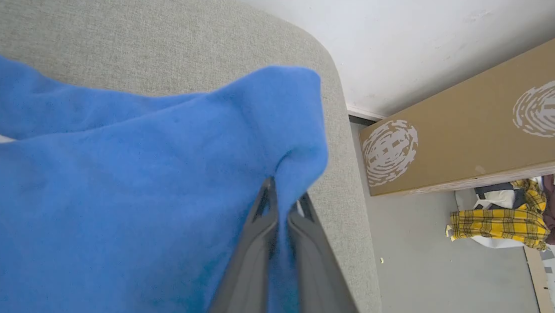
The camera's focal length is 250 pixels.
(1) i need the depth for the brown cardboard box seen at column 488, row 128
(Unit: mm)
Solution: 540
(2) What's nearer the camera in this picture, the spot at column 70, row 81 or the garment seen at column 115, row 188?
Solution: garment seen at column 115, row 188
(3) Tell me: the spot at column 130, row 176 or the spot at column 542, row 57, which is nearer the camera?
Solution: spot at column 130, row 176
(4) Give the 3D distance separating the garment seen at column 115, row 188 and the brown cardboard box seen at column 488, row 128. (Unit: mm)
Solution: 705
